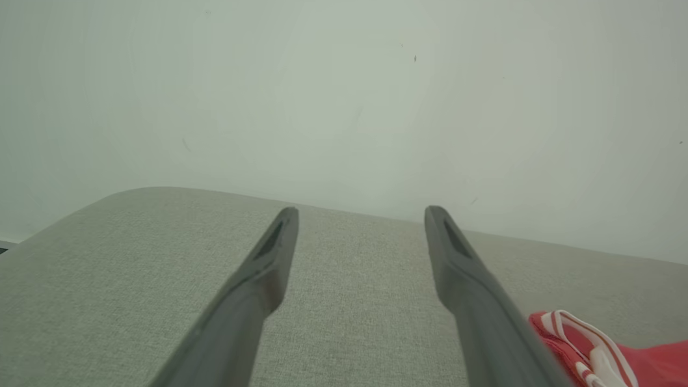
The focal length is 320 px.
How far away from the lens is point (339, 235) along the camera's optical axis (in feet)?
1.28

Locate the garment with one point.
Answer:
(675, 376)

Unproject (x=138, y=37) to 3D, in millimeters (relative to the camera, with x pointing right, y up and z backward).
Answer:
(-348, 265, -535)

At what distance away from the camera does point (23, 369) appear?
19.3cm

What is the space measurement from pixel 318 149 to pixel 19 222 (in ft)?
2.24

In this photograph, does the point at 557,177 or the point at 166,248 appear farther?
the point at 557,177

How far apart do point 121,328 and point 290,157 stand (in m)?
0.41

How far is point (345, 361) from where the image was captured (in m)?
0.22

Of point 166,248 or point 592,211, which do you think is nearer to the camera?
point 166,248

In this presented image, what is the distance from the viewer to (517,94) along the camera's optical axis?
1.788 ft

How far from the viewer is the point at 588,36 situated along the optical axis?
50.6cm

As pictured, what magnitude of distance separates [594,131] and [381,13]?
449 mm

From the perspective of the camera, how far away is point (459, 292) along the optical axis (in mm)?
75

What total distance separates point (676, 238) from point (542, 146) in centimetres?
41.5

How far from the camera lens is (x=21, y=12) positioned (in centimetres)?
52.3

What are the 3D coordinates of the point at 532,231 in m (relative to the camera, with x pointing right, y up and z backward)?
(0.400, -0.079, -0.635)

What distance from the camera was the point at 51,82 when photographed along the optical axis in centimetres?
56.1
